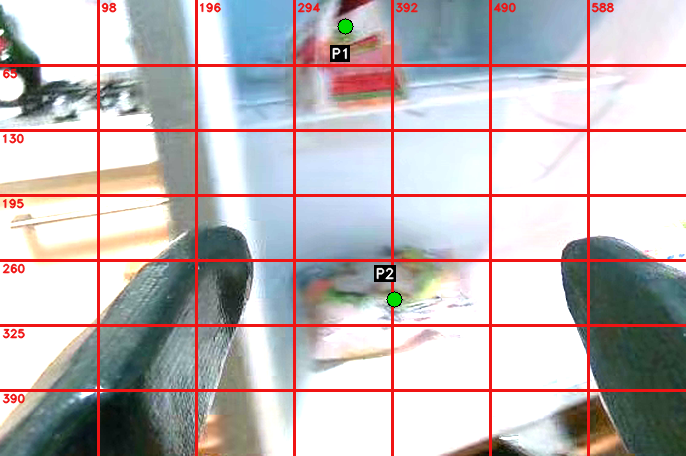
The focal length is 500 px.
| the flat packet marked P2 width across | 0.147 metres |
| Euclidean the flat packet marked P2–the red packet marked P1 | 0.219 metres |
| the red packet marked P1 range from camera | 0.324 metres |
